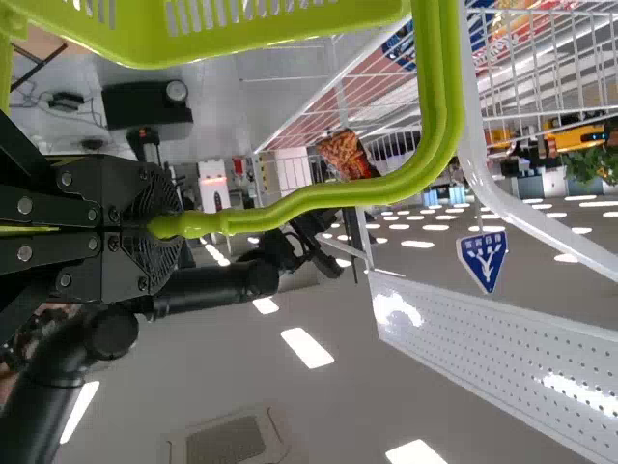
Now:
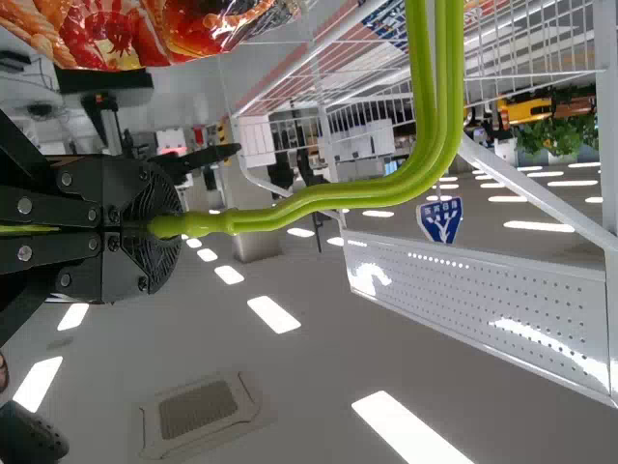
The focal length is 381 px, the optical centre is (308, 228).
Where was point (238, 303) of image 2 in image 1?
[272, 334]
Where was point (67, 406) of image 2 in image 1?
[99, 433]
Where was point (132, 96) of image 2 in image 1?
[174, 130]
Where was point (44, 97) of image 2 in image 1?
[95, 133]
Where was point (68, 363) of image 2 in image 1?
[104, 389]
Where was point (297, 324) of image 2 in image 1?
[331, 359]
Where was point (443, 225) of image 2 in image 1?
[486, 260]
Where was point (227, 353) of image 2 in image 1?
[258, 386]
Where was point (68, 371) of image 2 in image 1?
[104, 397]
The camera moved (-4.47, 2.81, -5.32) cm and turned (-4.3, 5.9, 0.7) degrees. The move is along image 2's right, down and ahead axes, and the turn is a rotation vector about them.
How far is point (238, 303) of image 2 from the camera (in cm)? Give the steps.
In image 1: (272, 334)
Lens distortion: small
Corrected for the turn = (272, 334) rotated by (4.3, -5.9, -0.7) degrees = (234, 306)
Shift in x = 234 - 238 = -4 px, too small to triangulate
Estimated depth ~ 496.7 cm
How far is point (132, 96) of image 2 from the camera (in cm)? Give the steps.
In image 1: (174, 130)
Lens distortion: small
Corrected for the turn = (174, 130) rotated by (4.3, -5.9, -0.7) degrees = (123, 96)
Shift in x = 123 - 132 = -9 px, too small to triangulate
Estimated depth ~ 287.9 cm
